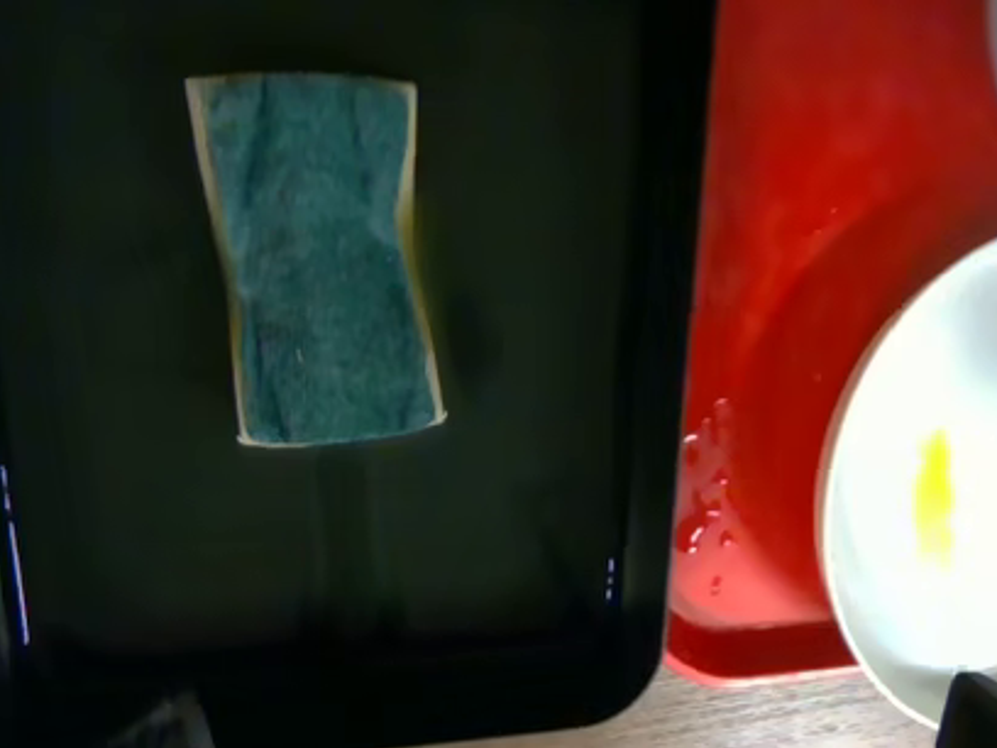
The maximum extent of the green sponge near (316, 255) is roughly 92 millimeters.
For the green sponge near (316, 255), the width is 47 millimeters.
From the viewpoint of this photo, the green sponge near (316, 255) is 200 millimeters away.
